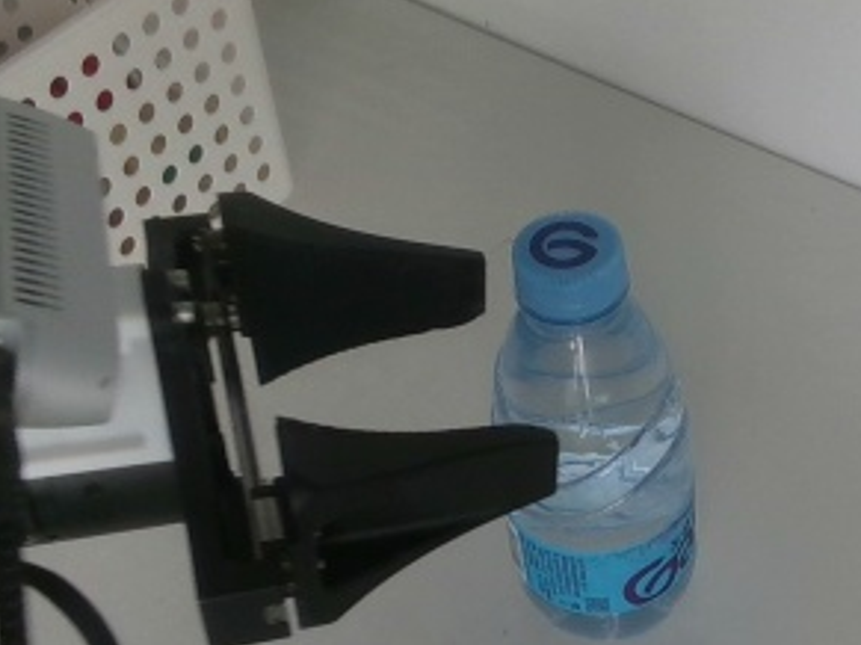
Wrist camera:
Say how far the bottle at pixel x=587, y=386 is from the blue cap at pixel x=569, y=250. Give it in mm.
42 mm
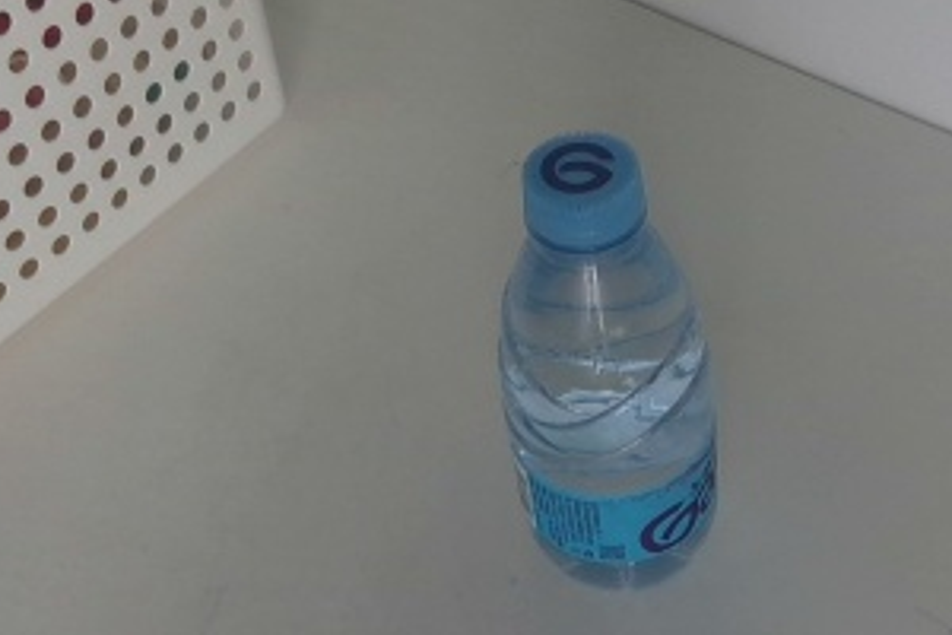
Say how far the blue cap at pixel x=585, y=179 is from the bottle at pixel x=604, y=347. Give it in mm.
50 mm
